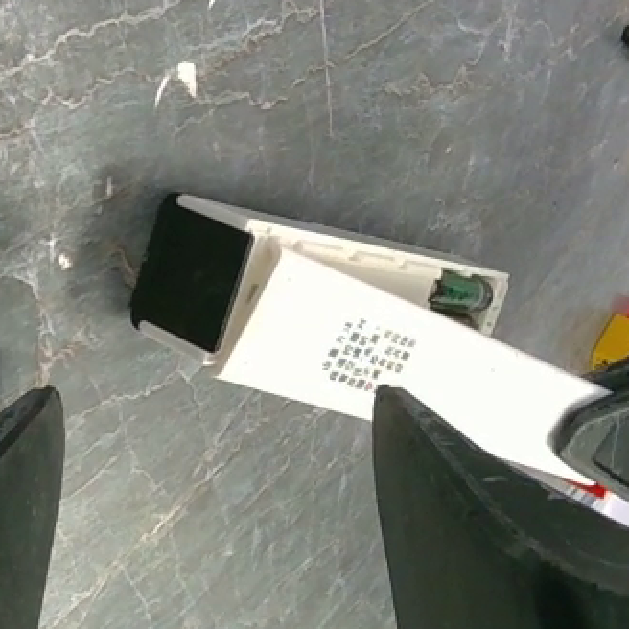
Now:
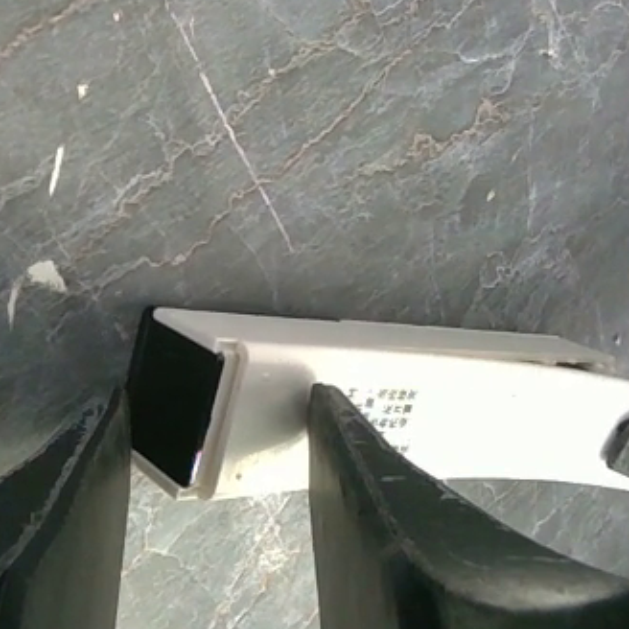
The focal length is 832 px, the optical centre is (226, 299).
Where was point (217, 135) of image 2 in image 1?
[314, 10]
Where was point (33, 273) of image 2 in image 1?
[180, 70]
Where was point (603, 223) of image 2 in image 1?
[502, 208]
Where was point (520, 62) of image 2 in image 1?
[487, 44]
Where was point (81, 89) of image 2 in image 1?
out of view
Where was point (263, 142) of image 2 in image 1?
[337, 31]
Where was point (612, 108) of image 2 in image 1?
[527, 111]
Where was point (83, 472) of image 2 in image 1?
on the gripper
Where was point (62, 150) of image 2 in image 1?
out of view
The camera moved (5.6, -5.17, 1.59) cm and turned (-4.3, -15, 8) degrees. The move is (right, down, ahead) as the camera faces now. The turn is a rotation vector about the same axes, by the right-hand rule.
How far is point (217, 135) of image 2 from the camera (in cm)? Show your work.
In image 1: (314, 10)
Lens distortion: small
Without the rotation = (314, 10) rotated by (4.3, 15, -8) degrees = (501, -108)
Disparity in x = 501 − 217 = 284 px
Pixels from centre = 501 − 226 = 275 px
Depth = (focal length × move right − pixels from centre × move ahead) / disparity = (832 × 5.6 − 275 × 1.59) / 284 = (4659.2 − 437.25) / 284 = 4221.95 / 284 = 14.9 cm
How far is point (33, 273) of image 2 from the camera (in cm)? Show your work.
In image 1: (180, 70)
Lens distortion: small
Without the rotation = (180, 70) rotated by (4.3, 15, -8) degrees = (364, -9)
Disparity in x = 364 − 33 = 331 px
Pixels from centre = 364 − 226 = 138 px
Depth = (focal length × move right − pixels from centre × move ahead) / disparity = (832 × 5.6 − 138 × 1.59) / 331 = (4659.2 − 219.42) / 331 = 4439.78 / 331 = 13.4 cm
